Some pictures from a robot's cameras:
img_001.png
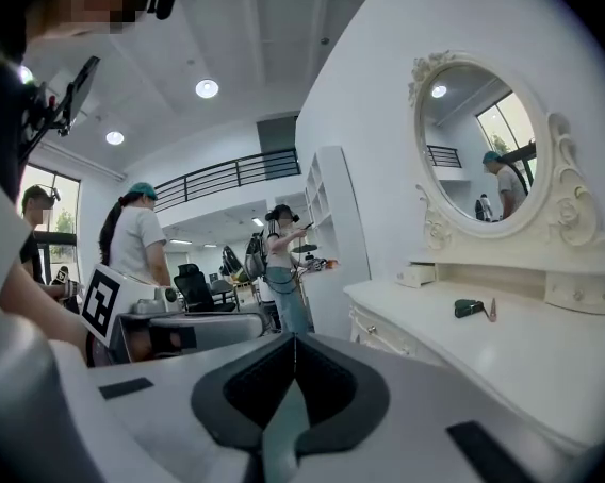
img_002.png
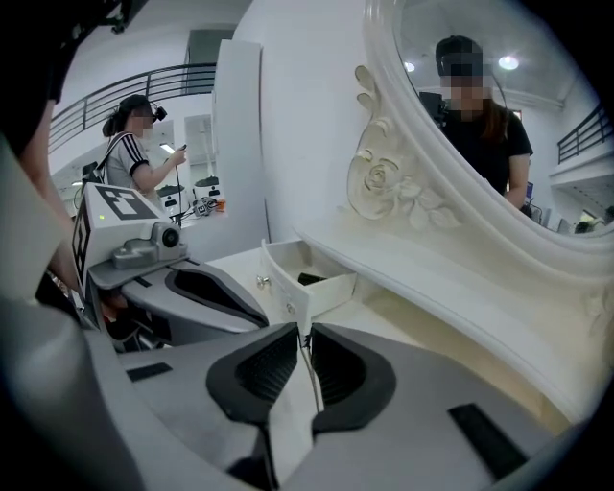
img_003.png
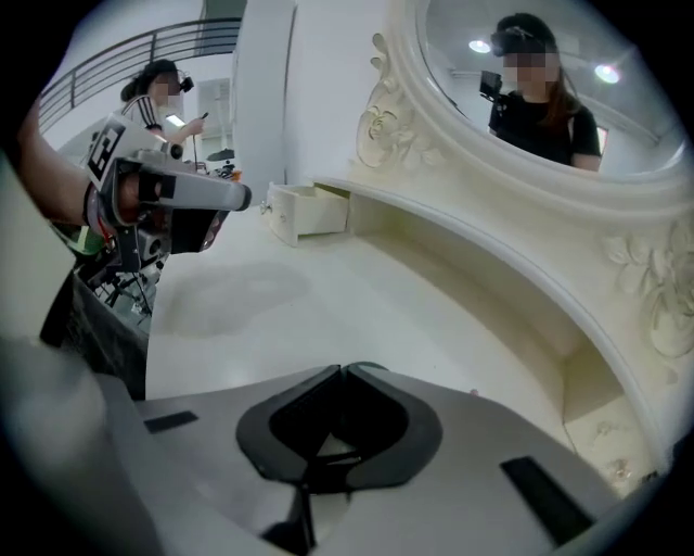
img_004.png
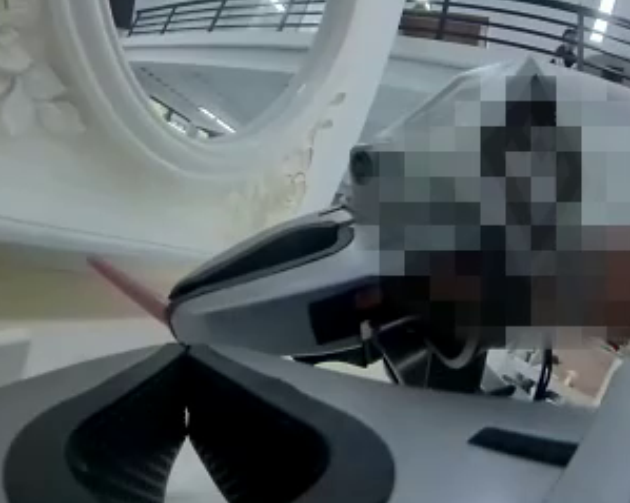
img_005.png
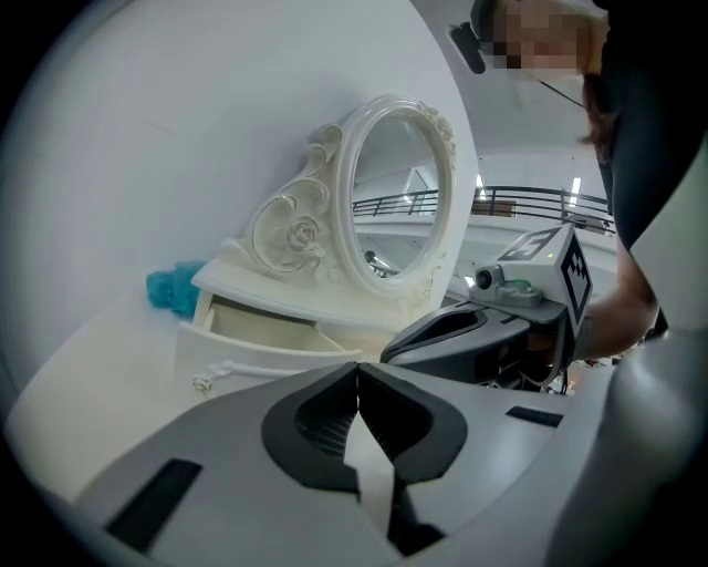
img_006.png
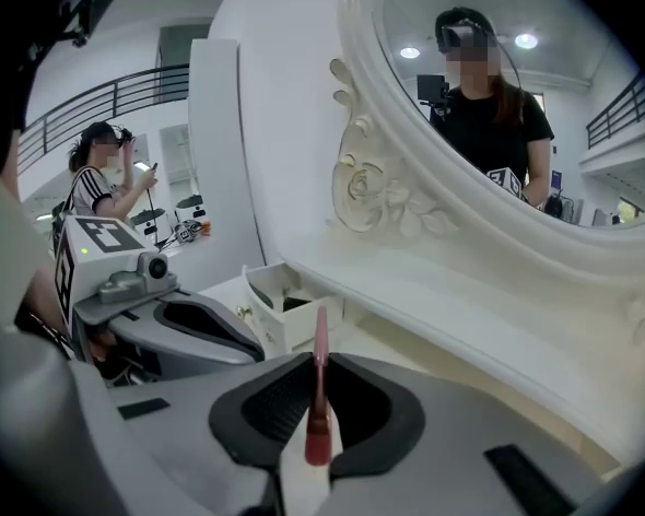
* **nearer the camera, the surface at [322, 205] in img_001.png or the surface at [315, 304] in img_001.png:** the surface at [315, 304] in img_001.png
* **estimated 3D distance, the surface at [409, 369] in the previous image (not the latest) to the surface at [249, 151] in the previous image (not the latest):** 1.3 ft
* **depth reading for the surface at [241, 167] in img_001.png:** 11.8 ft
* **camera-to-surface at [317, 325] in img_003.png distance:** 0.5 ft
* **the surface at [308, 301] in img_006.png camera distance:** 0.9 ft
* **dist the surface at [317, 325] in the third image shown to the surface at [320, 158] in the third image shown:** 2.0 ft
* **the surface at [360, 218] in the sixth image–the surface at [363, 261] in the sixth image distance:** 0.3 ft
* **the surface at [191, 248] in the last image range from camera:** 2.4 ft
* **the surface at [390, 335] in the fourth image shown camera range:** 0.5 ft
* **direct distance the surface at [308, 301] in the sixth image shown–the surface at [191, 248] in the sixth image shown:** 2.7 ft
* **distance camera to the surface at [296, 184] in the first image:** 11.6 ft
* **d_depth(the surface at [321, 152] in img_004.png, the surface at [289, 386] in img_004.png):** 1.7 ft
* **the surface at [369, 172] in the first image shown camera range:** 3.5 ft
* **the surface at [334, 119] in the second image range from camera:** 1.0 ft
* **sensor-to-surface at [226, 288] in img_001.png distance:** 7.8 ft
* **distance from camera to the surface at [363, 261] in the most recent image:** 0.7 ft
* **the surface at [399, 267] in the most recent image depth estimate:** 0.7 ft
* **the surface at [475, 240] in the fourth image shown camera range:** 0.4 ft
